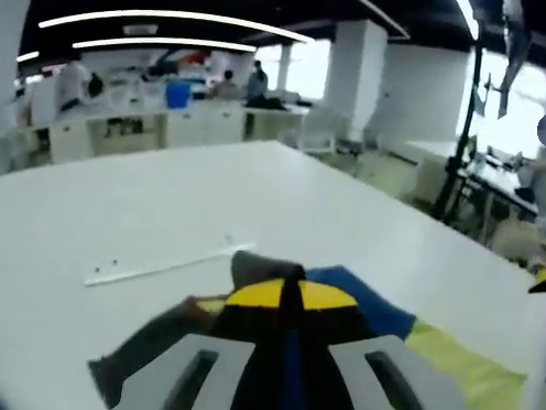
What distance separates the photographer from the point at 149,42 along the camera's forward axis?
441.3cm

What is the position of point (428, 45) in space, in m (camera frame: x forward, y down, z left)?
(2.915, -2.953, -2.929)

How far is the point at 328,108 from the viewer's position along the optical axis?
7.596 feet

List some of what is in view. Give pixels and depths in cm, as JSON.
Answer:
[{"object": "blue garment", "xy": [373, 304], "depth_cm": 27.2}, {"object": "thin white strip", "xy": [164, 266], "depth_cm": 31.0}]

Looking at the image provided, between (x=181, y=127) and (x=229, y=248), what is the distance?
6.167ft

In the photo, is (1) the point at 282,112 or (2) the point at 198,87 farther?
(2) the point at 198,87

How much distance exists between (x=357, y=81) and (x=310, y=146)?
7.125 feet

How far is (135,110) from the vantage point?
1.676m

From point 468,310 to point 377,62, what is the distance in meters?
4.557

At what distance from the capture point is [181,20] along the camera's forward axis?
3.997 m

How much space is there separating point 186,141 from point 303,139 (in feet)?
3.827

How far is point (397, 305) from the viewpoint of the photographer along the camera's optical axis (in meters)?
0.275

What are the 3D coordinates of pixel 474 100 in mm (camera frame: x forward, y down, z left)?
(461, -303, -617)

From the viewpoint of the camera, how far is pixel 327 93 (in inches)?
162.65

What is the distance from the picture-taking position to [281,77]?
556.6cm

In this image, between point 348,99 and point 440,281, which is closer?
point 440,281

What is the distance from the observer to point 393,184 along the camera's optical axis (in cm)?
282.3

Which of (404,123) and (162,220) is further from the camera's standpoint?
(404,123)
